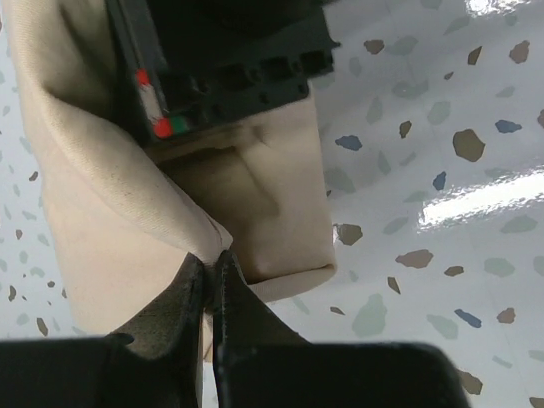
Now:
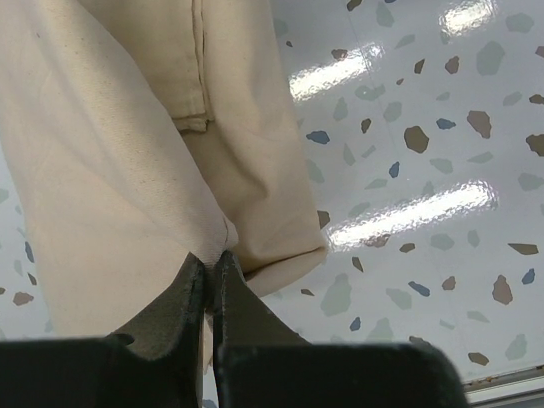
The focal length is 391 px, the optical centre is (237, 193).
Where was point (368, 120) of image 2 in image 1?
[408, 123]
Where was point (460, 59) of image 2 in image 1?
[531, 44]
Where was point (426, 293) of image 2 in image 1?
[477, 324]
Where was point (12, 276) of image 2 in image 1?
[59, 272]
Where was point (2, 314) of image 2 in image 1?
[53, 305]
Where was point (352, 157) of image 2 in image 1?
[388, 166]
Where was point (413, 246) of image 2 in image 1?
[461, 270]
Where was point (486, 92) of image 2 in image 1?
out of view
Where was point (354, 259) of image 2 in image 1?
[390, 279]
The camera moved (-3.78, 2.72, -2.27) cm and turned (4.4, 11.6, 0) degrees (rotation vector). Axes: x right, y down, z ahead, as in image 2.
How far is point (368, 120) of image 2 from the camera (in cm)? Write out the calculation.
In image 1: (408, 123)
Lens distortion: small
With the camera's turn undone = (408, 123) rotated by (-4.4, -11.6, 0) degrees = (319, 157)
Parallax in x = 319 − 368 = -49 px
Pixels from centre = 319 − 237 = 82 px
Depth = (focal length × move right − pixels from centre × move ahead) ÷ parallax = (391 × (-3.78) − 82 × (-2.27)) ÷ (-49) = (-1477.98 − (-186.14)) ÷ (-49) = -1291.84 ÷ (-49) = 26.4 cm
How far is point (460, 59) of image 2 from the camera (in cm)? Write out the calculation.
In image 1: (531, 44)
Lens distortion: small
With the camera's turn undone = (531, 44) rotated by (-4.4, -11.6, 0) degrees = (417, 92)
Parallax in x = 417 − 460 = -43 px
Pixels from centre = 417 − 237 = 180 px
Depth = (focal length × move right − pixels from centre × move ahead) ÷ parallax = (391 × (-3.78) − 180 × (-2.27)) ÷ (-43) = (-1477.98 − (-408.6)) ÷ (-43) = -1069.38 ÷ (-43) = 24.9 cm
